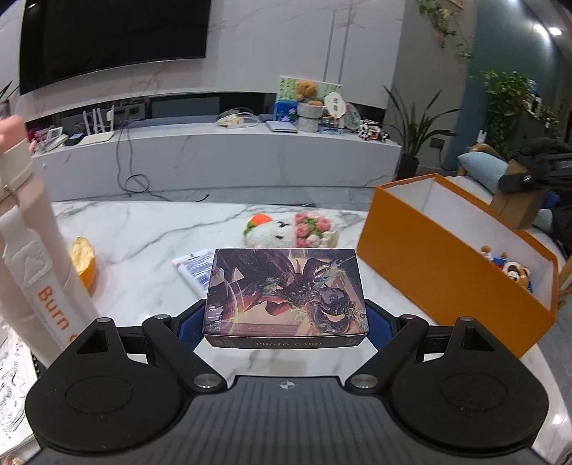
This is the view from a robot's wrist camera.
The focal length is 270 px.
Query: Someone behind the camera is looking at the blue-and-white packet seen at <195, 264>. Which way should they turn their head to see the crochet toy, left or right?
Result: right
Query: Suppose the crochet toy is centered in the frame; which way should the camera turn to center the orange peel instead, left or right?
Result: left
Query: Is a leftward move in the image the correct choice for getting from the orange peel to the blue-and-white packet seen at <195, 264>?
Result: no
